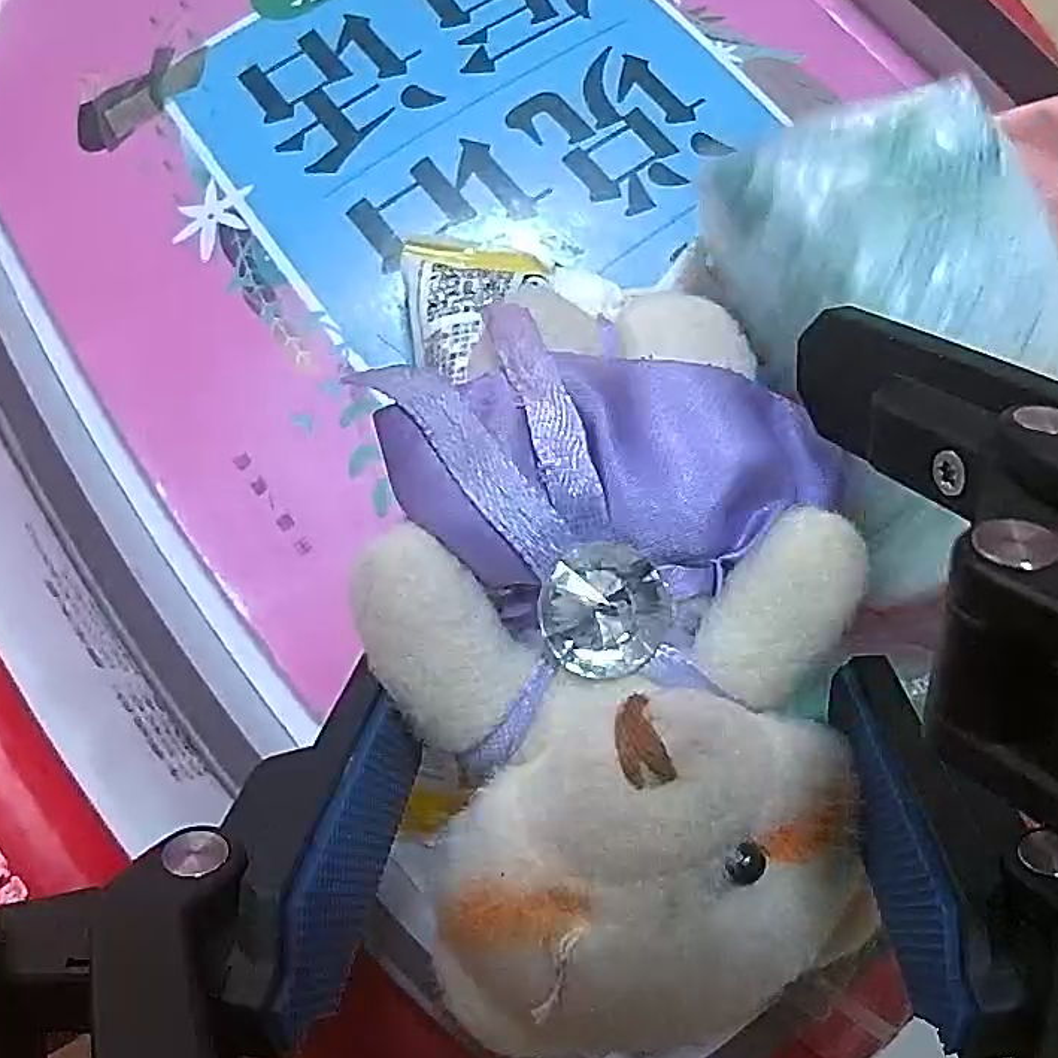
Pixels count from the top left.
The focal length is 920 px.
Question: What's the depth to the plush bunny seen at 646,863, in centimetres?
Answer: 8.8 cm

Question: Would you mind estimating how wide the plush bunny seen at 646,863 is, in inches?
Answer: 2.0 in

